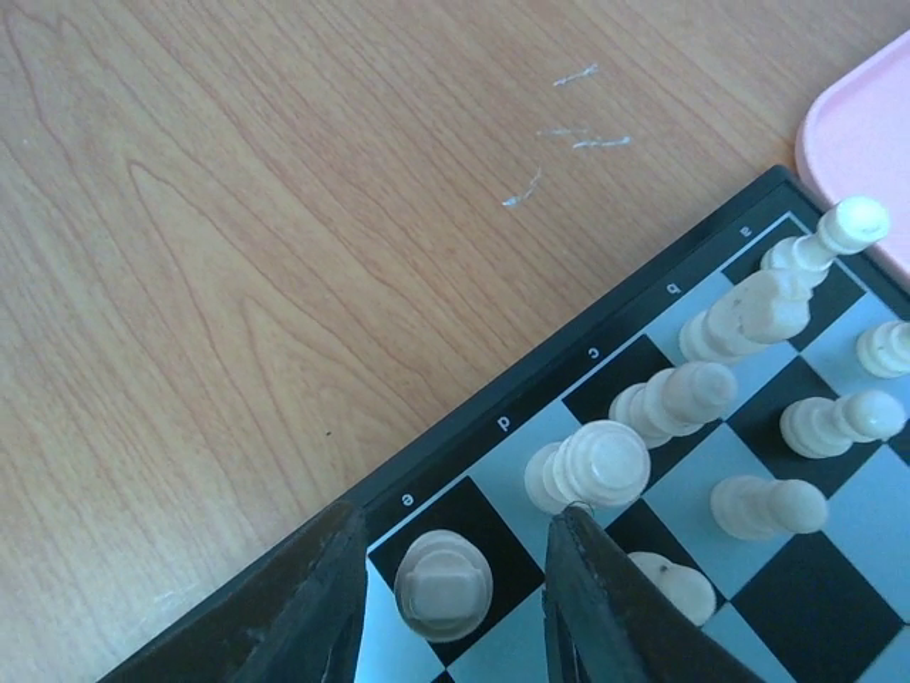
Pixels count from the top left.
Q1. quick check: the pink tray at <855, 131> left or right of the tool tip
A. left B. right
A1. B

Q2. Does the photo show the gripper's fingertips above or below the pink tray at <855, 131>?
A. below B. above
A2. A

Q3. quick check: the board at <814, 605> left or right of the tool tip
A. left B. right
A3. B

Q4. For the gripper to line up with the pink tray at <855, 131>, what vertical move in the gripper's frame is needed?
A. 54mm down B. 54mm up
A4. B

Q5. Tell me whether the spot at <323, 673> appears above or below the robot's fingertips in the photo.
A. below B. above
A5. A

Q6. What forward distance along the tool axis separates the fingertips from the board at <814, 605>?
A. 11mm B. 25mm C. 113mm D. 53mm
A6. B

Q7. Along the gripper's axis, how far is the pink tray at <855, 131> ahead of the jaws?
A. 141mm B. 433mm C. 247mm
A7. A

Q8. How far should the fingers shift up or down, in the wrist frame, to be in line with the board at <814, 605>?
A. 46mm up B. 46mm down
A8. B

